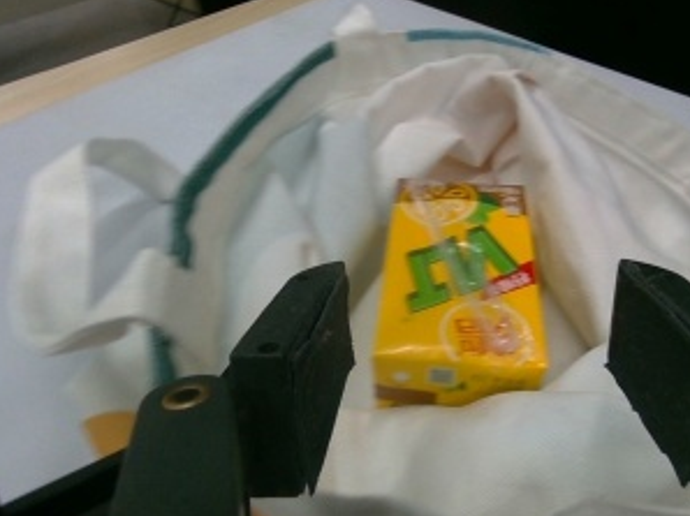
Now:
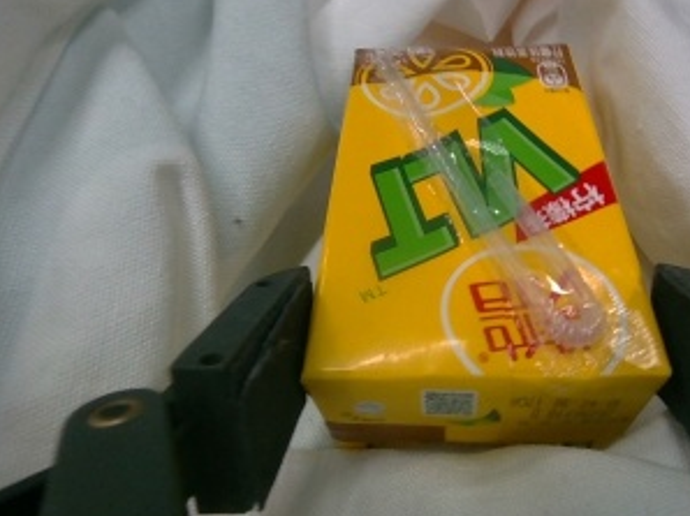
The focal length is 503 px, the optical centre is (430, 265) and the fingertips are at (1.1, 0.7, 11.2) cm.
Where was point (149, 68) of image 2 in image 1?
[286, 183]
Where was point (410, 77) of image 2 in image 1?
[430, 200]
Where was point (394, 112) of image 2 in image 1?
[420, 221]
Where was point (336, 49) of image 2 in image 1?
[385, 174]
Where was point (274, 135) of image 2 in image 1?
[352, 227]
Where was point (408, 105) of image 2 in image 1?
[428, 218]
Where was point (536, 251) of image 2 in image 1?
[491, 305]
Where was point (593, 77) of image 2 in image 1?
[536, 204]
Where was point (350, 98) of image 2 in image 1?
[394, 210]
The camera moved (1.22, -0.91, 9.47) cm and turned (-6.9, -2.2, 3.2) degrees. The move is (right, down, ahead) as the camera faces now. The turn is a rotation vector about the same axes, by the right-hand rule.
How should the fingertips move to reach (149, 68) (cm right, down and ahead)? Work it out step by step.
Match in image 1: (286, 183)
Lens distortion: small
Corrected for the turn = (286, 183) rotated by (6.9, 2.2, -3.2) degrees = (297, 128)
Shift in x = 297 - 149 = 148 px
Pixels from centre = 297 - 430 = -133 px
Depth = (focal length * move right - pixels from centre * move ahead) / shift = (503 * 1.22 - (-133) * 9.47) / 148 = (613.66 - (-1259.51)) / 148 = 1873.17 / 148 = 12.7 cm
Right of the camera = (x - centre x) * depth / focal length = (149 - 430) * 12.7 / 503 = -7.1 cm
Down from the camera = (y - centre y) * depth / focal length = (68 - 265) * 12.7 / 503 = -5.0 cm
Offset = (right, down, depth) - fingertips = (-7.1, -5.0, 12.7) - (1.1, 0.7, 11.2) = (-8.2, -5.7, 1.5) cm
If I closed now, would that point be between the fingertips? no
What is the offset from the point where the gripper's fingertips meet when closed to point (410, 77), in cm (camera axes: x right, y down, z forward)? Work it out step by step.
Match in image 1: (430, 200)
Lens distortion: small
Corrected for the turn = (430, 200) rotated by (6.9, 2.2, -3.2) degrees = (444, 137)
Shift in y = 137 - 77 = 60 px
Pixels from centre = 137 - 265 = -128 px
Depth = (focal length * move down - pixels from centre * move ahead) / shift = (503 * (-0.91) - (-128) * 9.47) / 60 = (-457.73 - (-1212.16)) / 60 = 754.43 / 60 = 12.6 cm
Right of the camera = (x - centre x) * depth / focal length = (410 - 430) * 12.6 / 503 = -0.5 cm
Down from the camera = (y - centre y) * depth / focal length = (77 - 265) * 12.6 / 503 = -4.7 cm
Offset = (right, down, depth) - fingertips = (-0.5, -4.7, 12.6) - (1.1, 0.7, 11.2) = (-1.6, -5.4, 1.4) cm
If I closed now, would that point be between the fingertips? no
